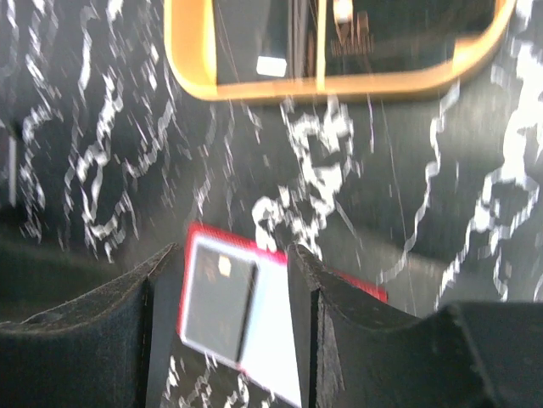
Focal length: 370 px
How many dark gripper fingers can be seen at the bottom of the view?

Two dark gripper fingers can be seen.

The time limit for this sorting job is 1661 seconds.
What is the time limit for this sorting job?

The time limit is 1661 seconds.

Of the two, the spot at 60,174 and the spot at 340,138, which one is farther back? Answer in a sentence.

Depth comparison of the spot at 60,174 and the spot at 340,138: the farther is the spot at 60,174.

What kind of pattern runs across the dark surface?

It has irregular white veins, like marble.

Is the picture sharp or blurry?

Blurry across most of the scene

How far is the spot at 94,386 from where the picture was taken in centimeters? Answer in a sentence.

The spot at 94,386 is at a depth of 6.1 centimetres.

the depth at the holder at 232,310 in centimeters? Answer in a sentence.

The picture puts the holder at 232,310 at a depth of 27.7 centimetres.

